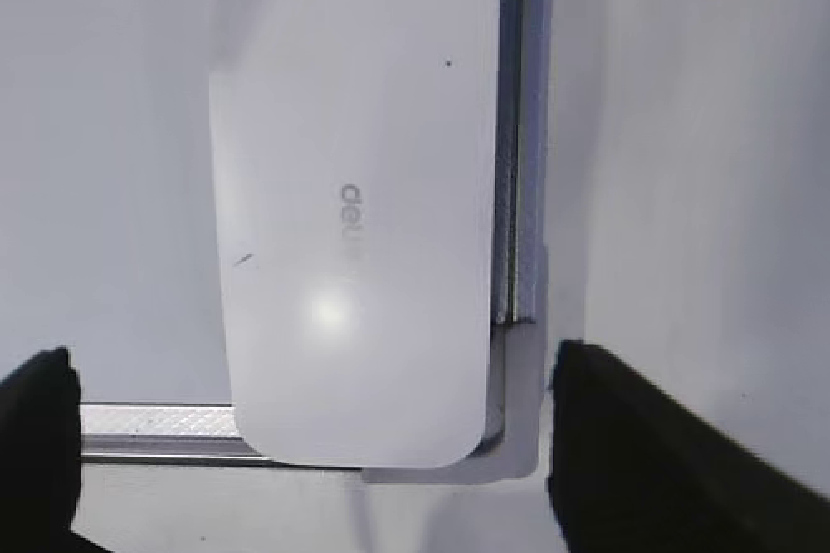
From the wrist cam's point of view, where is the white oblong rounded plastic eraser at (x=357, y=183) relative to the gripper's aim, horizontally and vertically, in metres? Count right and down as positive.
[0.011, -0.008]
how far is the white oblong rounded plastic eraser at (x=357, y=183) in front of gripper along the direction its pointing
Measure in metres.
0.066
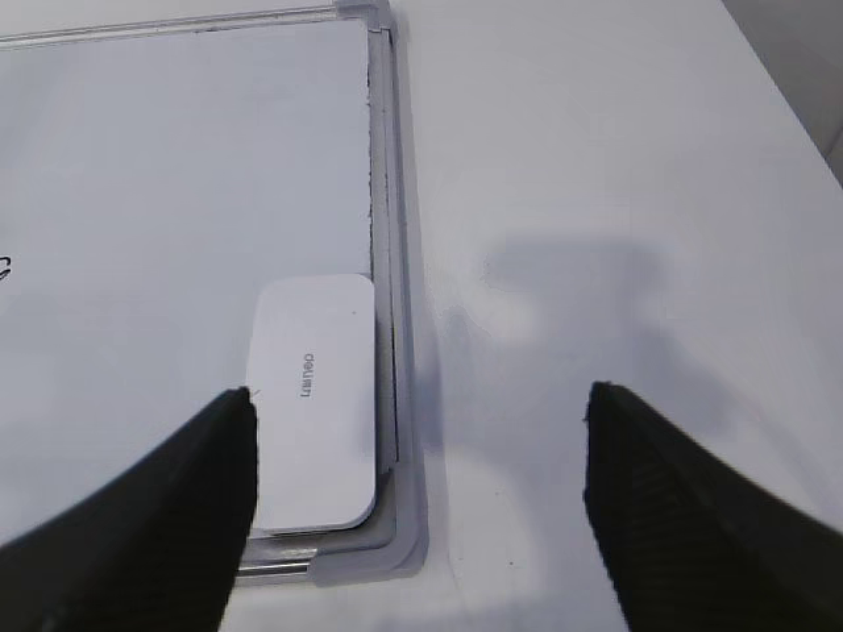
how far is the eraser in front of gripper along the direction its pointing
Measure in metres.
0.152
